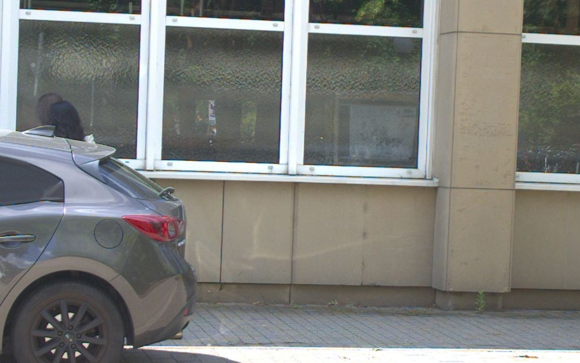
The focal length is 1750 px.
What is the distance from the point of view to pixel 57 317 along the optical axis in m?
9.81

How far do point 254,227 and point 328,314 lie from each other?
0.95 meters

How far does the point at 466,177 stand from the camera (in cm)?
1409

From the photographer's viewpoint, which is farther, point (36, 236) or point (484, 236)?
point (484, 236)

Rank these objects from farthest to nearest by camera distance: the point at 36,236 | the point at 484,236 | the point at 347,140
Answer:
the point at 347,140 → the point at 484,236 → the point at 36,236

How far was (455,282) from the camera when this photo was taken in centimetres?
1424

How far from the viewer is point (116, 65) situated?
14.0 metres

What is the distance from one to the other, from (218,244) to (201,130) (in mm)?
1547

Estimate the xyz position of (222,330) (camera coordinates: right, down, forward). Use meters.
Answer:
(-0.49, 1.08, 12.75)

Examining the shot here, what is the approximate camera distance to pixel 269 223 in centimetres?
1411

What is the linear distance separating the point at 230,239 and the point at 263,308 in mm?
620

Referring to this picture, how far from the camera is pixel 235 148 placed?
598 inches

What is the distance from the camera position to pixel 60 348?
9.90m

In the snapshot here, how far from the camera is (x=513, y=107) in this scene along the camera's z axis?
46.3ft

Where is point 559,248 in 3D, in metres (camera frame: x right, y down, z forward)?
(2.24, 0.55, 14.63)

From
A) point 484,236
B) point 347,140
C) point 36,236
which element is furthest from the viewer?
point 347,140

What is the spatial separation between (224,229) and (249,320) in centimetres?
110

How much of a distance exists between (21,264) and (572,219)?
6.19m

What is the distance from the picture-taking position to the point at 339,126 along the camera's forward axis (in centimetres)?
1550

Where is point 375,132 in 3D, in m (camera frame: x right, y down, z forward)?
(0.76, -0.43, 15.55)

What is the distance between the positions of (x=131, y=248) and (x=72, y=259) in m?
0.36

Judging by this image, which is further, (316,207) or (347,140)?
(347,140)

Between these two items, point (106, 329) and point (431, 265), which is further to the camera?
point (431, 265)
